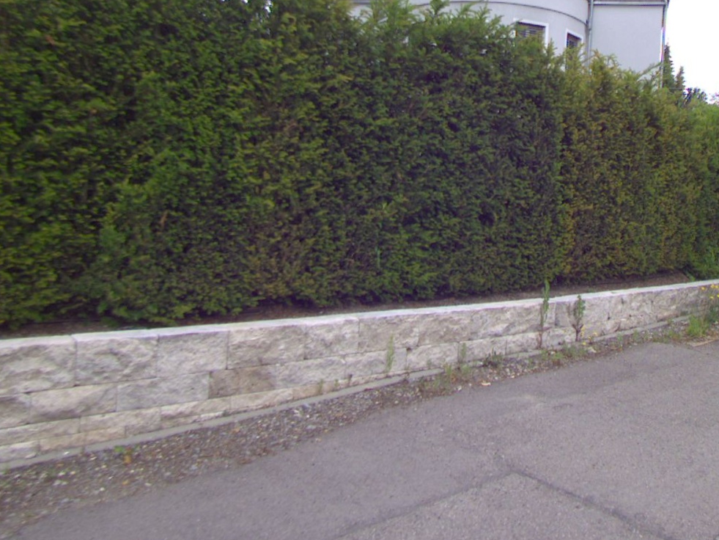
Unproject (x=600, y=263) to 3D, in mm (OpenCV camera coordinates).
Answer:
(2361, -56, 6920)

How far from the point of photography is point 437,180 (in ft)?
18.7

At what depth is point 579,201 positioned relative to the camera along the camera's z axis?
21.7 ft

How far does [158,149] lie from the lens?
4.38m

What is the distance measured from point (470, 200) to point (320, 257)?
1.51m

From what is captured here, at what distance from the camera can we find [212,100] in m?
4.58

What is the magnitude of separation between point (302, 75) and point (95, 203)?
1503 mm

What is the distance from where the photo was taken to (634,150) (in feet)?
23.6

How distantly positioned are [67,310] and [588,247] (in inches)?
182

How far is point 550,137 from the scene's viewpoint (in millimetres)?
6409

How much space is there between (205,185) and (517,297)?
277 cm

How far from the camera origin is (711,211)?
27.7 ft

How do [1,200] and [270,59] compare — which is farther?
[270,59]

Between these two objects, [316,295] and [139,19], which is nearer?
[139,19]

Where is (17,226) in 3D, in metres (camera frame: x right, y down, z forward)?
(-1.77, -0.23, 4.07)

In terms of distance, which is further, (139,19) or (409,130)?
(409,130)

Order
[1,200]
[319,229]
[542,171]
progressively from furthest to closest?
[542,171], [319,229], [1,200]

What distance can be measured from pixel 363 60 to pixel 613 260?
3555mm

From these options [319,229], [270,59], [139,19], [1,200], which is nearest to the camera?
[1,200]

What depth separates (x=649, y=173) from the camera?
24.4 ft

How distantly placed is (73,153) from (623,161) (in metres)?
5.16

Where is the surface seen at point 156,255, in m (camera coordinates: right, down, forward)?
(-1.17, -0.09, 4.45)

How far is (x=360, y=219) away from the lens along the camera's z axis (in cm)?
527
